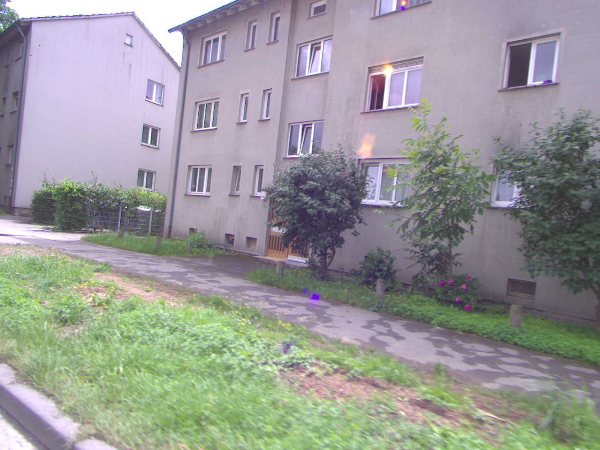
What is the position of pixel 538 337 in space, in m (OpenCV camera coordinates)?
(3.54, 1.61, 5.24)

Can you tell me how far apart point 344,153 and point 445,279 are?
501cm

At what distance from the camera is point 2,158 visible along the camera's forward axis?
72.2 feet

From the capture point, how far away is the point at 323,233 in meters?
8.49

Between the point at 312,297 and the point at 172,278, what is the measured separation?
3.07 metres

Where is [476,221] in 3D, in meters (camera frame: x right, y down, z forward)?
(3.41, -0.06, 6.96)

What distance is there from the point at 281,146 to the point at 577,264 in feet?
30.4

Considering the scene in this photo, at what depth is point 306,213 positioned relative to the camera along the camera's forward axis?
856cm

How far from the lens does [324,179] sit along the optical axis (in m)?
8.42

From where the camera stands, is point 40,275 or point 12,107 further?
point 12,107

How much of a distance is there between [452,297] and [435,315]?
109cm

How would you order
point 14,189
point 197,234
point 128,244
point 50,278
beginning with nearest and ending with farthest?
point 50,278
point 128,244
point 197,234
point 14,189

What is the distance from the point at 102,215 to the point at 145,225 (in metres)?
1.95

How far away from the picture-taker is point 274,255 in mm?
12579

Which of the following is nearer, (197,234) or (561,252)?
(561,252)

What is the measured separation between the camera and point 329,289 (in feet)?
26.0

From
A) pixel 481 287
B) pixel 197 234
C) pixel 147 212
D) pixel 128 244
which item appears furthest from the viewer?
pixel 147 212

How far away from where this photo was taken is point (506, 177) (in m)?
8.37

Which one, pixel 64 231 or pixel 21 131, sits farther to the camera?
pixel 21 131

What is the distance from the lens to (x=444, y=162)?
6.68 meters

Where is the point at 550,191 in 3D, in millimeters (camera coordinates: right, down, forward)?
(3776, -487, 5354)

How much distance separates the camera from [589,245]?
511 cm

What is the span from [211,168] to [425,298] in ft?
34.8
